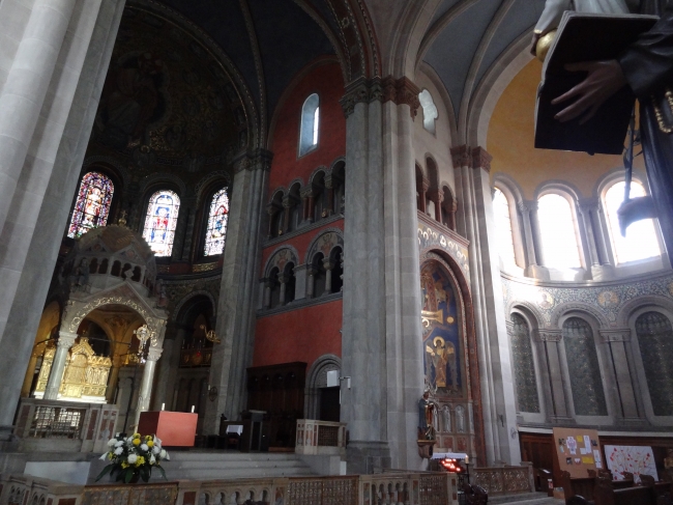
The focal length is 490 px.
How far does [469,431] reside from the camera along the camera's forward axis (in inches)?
566

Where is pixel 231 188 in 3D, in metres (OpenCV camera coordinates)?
(-4.65, -2.84, 21.61)

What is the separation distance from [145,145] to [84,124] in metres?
15.6

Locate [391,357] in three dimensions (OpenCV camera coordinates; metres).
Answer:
(1.36, 2.56, 11.98)

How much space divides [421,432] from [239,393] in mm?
6947

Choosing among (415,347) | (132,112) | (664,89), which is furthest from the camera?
(132,112)

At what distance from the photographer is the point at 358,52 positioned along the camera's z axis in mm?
15594

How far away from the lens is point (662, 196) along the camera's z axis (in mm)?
2770

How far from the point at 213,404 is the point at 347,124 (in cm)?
1000

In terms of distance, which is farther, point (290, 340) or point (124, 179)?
point (124, 179)

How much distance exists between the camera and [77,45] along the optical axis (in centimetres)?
756

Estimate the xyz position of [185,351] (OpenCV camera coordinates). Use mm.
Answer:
(-6101, 3983, 19797)

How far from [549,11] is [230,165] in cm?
1993

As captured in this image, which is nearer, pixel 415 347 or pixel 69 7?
pixel 69 7

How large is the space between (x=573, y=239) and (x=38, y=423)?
63.2ft

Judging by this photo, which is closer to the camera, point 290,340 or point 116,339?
point 290,340

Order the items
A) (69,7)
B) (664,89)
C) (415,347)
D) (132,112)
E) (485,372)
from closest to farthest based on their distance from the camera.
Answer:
1. (664,89)
2. (69,7)
3. (415,347)
4. (485,372)
5. (132,112)

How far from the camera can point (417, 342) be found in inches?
484

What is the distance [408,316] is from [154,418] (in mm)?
6578

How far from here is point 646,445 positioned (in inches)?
601

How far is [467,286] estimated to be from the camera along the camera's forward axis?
16.1 meters

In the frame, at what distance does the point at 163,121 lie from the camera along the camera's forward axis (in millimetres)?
22641

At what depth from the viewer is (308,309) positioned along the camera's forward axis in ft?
49.9
